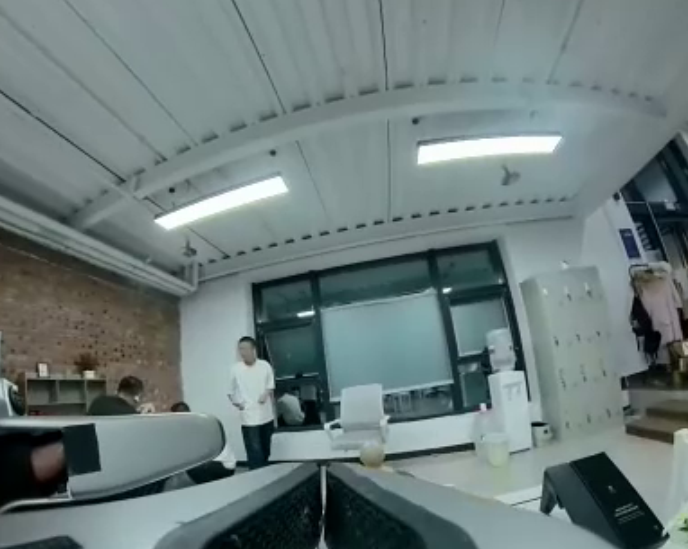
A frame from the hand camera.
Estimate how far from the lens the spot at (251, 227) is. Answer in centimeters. ~319.3 cm
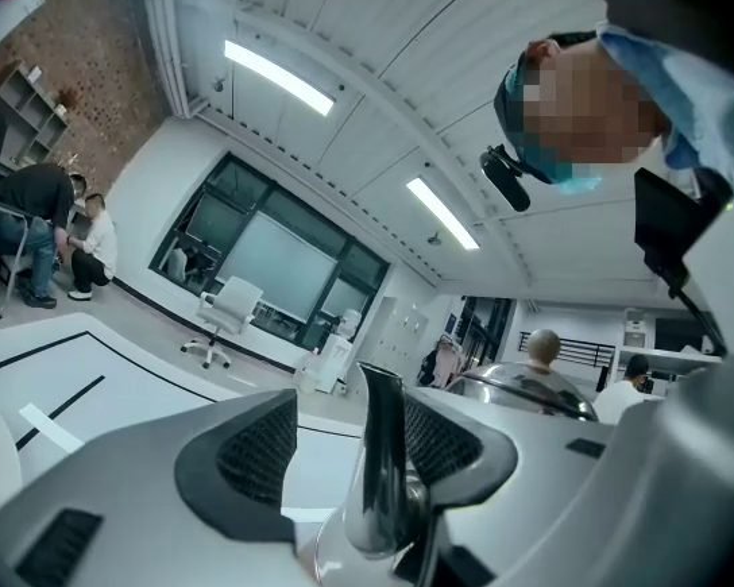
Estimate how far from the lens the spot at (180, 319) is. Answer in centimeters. ~219.6 cm
